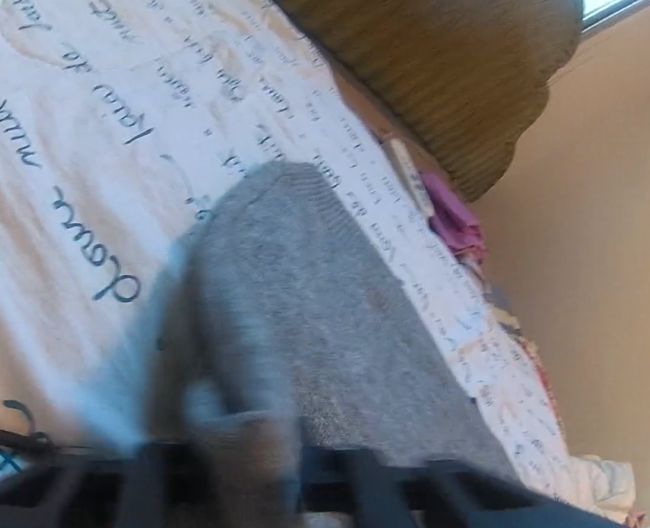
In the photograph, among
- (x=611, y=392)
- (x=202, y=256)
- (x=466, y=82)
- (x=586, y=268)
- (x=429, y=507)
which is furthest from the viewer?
(x=586, y=268)

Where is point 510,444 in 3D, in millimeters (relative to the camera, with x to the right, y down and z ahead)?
(237, 214, 482)

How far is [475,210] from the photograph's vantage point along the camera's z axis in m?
2.123

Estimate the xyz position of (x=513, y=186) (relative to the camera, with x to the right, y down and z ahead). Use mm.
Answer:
(946, -404, 2054)

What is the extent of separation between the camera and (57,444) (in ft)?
0.298

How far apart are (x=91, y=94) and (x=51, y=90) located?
0.073ft

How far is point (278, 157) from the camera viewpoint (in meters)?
0.305

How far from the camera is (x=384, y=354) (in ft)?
0.700

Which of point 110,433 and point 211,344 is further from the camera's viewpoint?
point 211,344

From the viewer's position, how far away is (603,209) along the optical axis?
178.7cm

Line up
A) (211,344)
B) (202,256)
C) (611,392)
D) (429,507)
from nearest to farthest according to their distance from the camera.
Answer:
(429,507) → (211,344) → (202,256) → (611,392)

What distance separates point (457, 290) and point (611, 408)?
1.621m

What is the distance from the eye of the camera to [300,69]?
458mm

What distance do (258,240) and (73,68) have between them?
0.395 ft

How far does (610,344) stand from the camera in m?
1.656

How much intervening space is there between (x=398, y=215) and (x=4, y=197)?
412mm

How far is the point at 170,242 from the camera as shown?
0.166 meters

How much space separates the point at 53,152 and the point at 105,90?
5.9 cm

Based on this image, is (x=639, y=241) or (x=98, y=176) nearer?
(x=98, y=176)

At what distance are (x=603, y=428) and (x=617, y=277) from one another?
0.668 m

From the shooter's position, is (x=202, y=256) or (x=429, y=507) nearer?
(x=429, y=507)

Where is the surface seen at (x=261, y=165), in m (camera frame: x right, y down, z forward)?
(-0.039, -0.063, 0.273)

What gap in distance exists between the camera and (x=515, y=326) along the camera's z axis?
1416 millimetres
